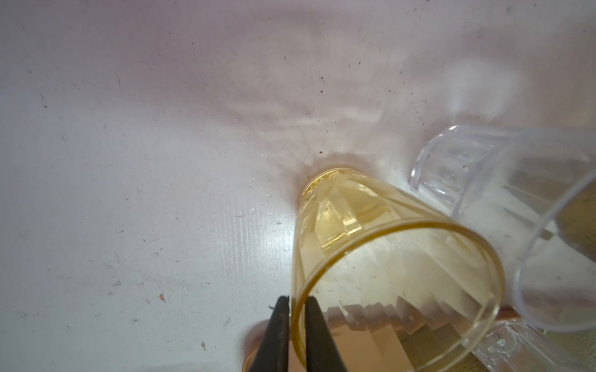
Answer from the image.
Relative to the camera, the surface at [221, 356] sits at a depth of eight inches.
From where the picture was taken, the surface at [201, 161] is about six inches away.
Comparing how far the surface at [514, 119] and the surface at [96, 341] are from the camera, the farther is the surface at [96, 341].
From the viewpoint of this photo, the surface at [78, 353] is eight inches away.
The z-distance from the camera to the surface at [296, 124] is six inches.
